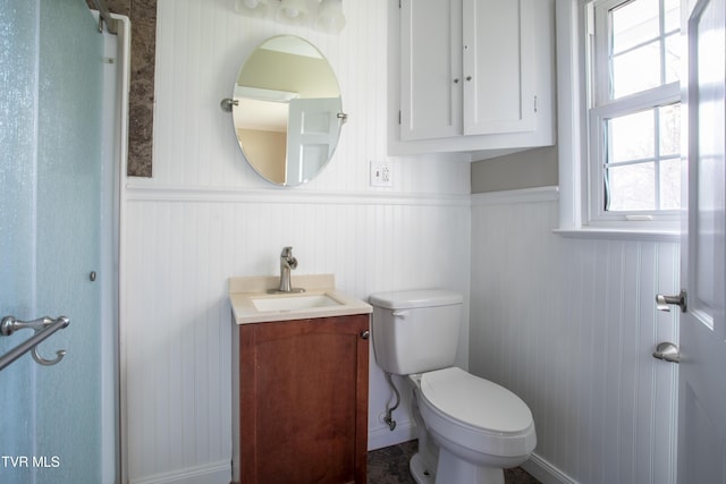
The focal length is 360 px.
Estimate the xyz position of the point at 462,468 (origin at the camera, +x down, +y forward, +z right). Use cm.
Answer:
(81, 129, 35)

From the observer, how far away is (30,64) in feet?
2.58

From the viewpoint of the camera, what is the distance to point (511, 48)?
1.51m

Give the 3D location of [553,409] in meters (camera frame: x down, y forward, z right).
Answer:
(0.71, 1.53, 0.80)

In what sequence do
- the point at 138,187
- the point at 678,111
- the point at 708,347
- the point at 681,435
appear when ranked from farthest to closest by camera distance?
the point at 138,187 > the point at 678,111 > the point at 681,435 > the point at 708,347

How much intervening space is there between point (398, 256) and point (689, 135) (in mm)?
1205

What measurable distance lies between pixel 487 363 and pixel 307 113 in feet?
5.00

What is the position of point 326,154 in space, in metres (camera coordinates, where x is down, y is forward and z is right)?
(-0.40, 1.66, -0.17)

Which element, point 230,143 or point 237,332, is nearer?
point 237,332

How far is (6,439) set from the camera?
72cm

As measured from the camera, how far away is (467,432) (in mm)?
1189

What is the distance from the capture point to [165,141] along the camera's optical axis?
4.69ft

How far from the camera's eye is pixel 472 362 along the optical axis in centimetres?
200

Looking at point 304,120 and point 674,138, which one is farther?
point 304,120

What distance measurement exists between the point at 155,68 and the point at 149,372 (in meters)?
1.19

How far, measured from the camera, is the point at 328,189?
5.49 ft

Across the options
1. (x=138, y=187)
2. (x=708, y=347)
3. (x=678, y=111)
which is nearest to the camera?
(x=708, y=347)

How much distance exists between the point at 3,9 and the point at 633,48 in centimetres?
178

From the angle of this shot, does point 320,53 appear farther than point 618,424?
Yes

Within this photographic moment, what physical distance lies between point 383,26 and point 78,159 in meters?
1.42

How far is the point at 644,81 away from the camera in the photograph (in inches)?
49.7

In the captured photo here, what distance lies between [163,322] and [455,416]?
1.16 metres

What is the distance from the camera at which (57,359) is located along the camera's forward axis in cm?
78
